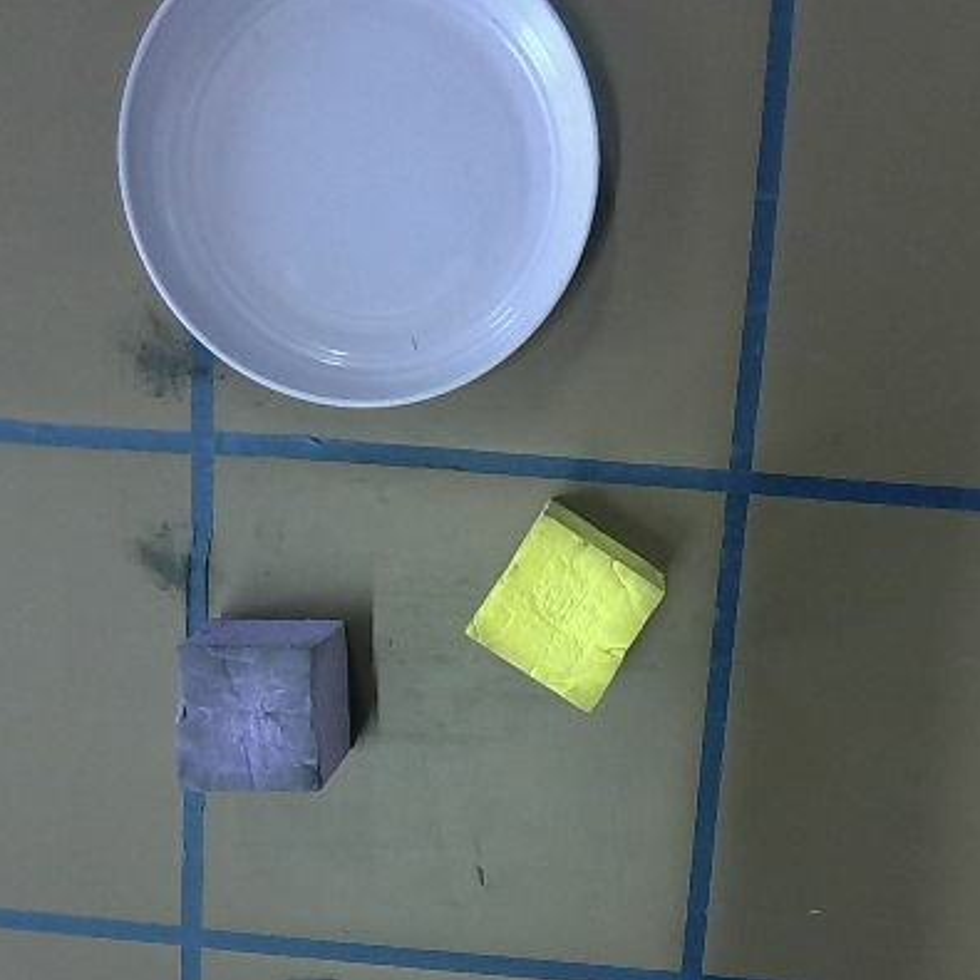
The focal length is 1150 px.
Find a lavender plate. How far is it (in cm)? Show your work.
Position in the image: (363, 194)
Edge pixels: (122, 200), (596, 200)
Span in the image = 596 - 122 = 474 px
Real span ≈ 19.8 cm
Depth = focal length * real span / span in the image = 1150 * 19.8 / 474 = 48.0 cm
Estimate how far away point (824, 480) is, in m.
0.509
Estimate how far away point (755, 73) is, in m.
0.483
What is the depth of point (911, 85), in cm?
48.1
